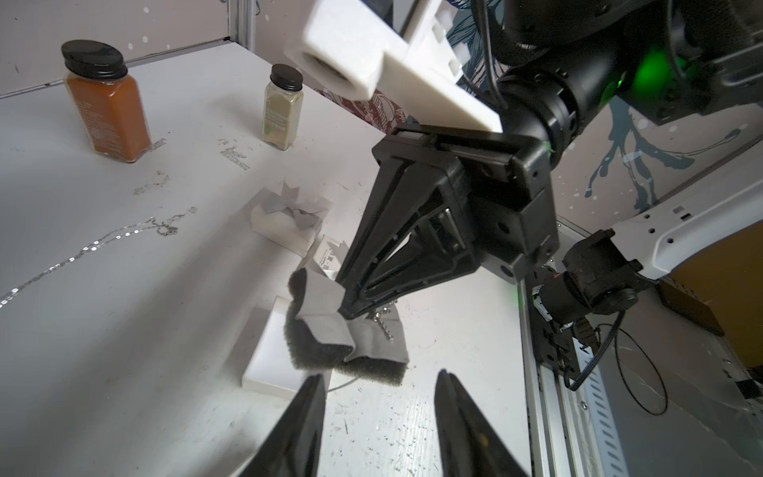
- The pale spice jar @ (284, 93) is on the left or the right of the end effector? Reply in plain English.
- To grasp the pale spice jar @ (284, 93), the jaws have to slide left.
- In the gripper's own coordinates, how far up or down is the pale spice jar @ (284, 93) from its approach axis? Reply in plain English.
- The up/down move of the end effector in its own frame that lines it up with the pale spice jar @ (284, 93) is 3.2 in up.
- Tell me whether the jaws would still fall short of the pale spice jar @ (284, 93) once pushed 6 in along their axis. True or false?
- True.
